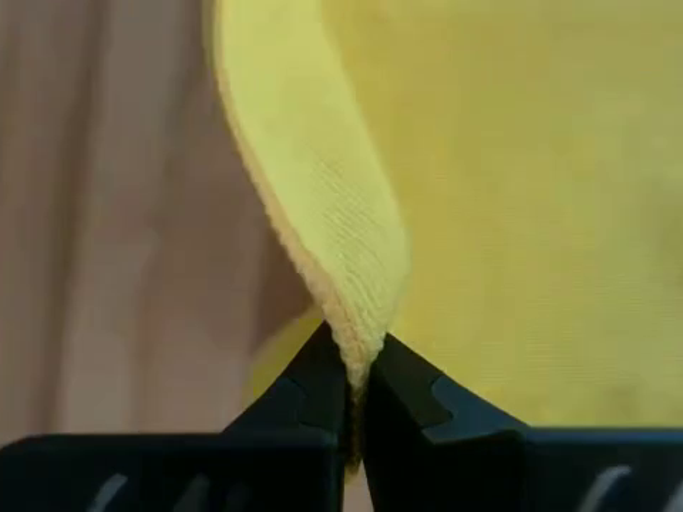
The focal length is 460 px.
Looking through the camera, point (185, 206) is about 202 millimeters away.
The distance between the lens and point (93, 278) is 204 millimeters.
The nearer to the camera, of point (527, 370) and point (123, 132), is point (527, 370).
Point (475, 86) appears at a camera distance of 187 millimeters.
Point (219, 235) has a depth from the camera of 200 millimeters.
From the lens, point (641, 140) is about 182 millimeters away.
